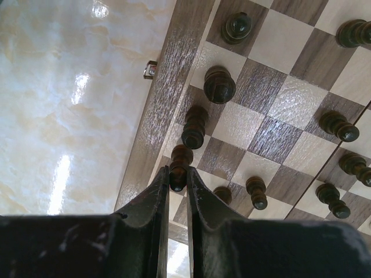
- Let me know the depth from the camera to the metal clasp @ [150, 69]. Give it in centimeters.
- approx. 16.6 cm
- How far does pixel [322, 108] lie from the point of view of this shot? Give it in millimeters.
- approx. 157 mm
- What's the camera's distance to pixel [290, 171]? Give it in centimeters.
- approx. 17.8 cm
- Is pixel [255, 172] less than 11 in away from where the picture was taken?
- yep
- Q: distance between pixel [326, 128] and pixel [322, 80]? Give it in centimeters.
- approx. 3.3 cm
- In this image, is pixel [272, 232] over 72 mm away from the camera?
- nope
